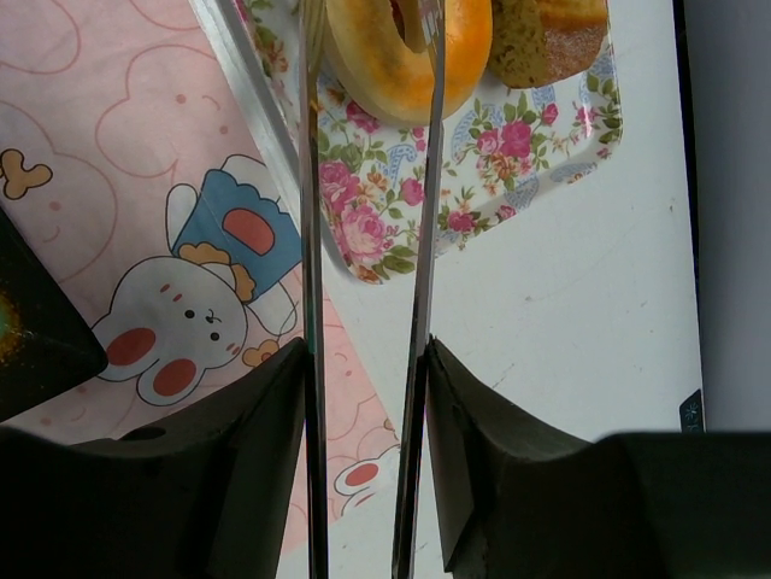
To line up with the bread at (547, 41), the gripper must shift right.
The forward distance from the fingertips along the gripper's pointing direction to the bread at (547, 41) is 14 cm.
I need to move sideways to line up with the plate at (518, 145), and the move is 9 cm right.
Only counting the approach direction, the plate at (518, 145) is forward of the fingertip plane by 18 cm.
